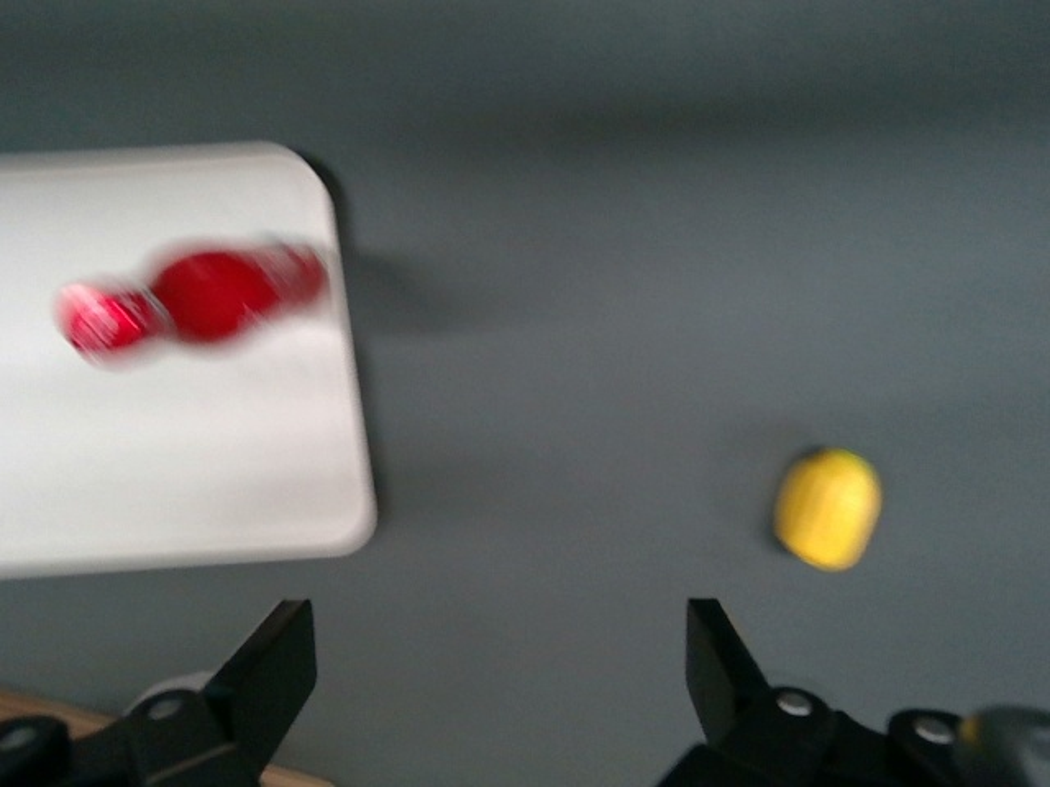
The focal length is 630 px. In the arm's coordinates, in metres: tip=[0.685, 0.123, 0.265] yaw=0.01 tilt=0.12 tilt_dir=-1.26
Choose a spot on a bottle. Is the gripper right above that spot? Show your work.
Bottle: pixel (205, 295)
Going straight down, the gripper lands at: (504, 378)
Error right in the picture ≈ -0.121 m
Error up in the picture ≈ 0.069 m
Picture right, in the arm's axes = (cos(yaw), sin(yaw)) = (cos(0.01), sin(0.01)) = (1.000, 0.010)
Picture up, in the arm's axes = (-sin(yaw), cos(yaw)) = (-0.010, 1.000)
Move = error right × picture right + error up × picture up = -0.121 × (1.000, 0.010) + 0.069 × (-0.010, 1.000) = (-0.122, 0.068) m
New position = tip + move = (0.685, 0.123) + (-0.122, 0.068) = (0.563, 0.191) m
Length of the move = √((-0.122)² + 0.068²) = 0.140 m
Lined up (within 0.02 m)? 0.140 ≥ 0.02, so no
